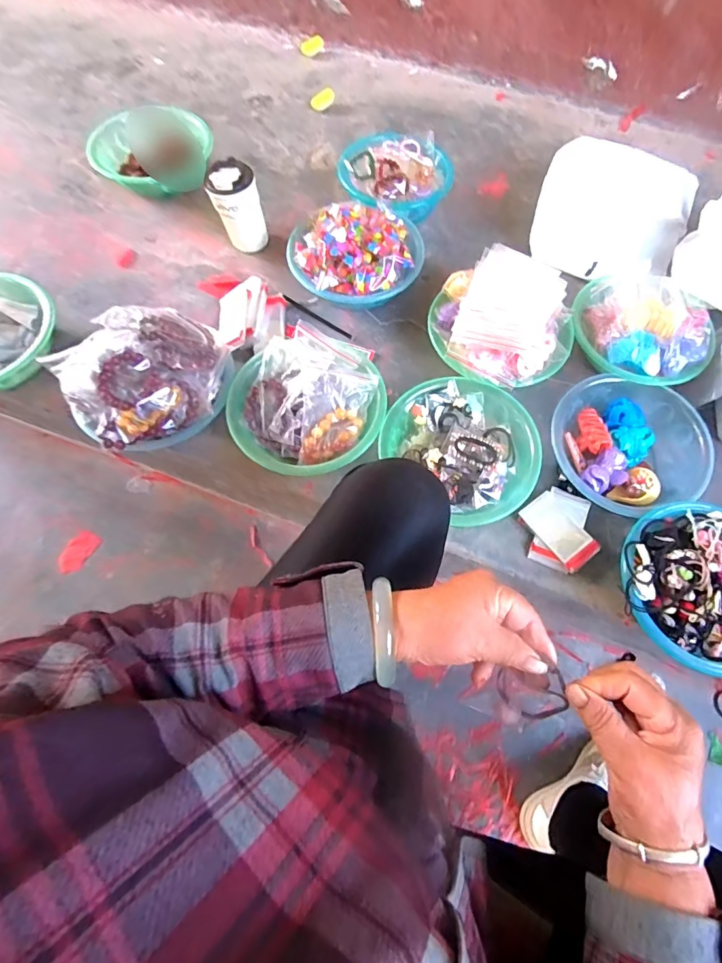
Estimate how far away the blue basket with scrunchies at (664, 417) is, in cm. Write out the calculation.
Edges: (552, 448), (714, 448)
True size ≈ 26.1 cm
Size in pixels = 714 - 552 = 162 px
Focal length ≈ 450 px
Distance = focal length * true size / size in pixels = 450 * 26.1 / 162 = 72.5 cm
